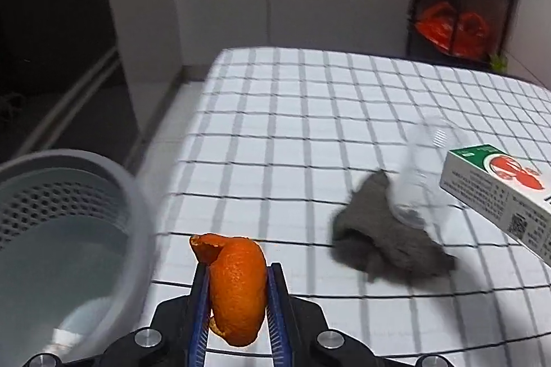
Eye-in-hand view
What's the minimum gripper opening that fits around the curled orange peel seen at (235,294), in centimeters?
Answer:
1.9 cm
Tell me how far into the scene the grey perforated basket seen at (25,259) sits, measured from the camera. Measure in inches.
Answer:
15.0 in
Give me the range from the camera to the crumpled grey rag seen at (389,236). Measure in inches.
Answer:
8.9 in
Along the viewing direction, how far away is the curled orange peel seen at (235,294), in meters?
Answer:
0.104 m
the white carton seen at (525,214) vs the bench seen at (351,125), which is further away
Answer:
the bench
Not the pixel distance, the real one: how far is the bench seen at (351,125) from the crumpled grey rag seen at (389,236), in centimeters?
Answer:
19.4 cm
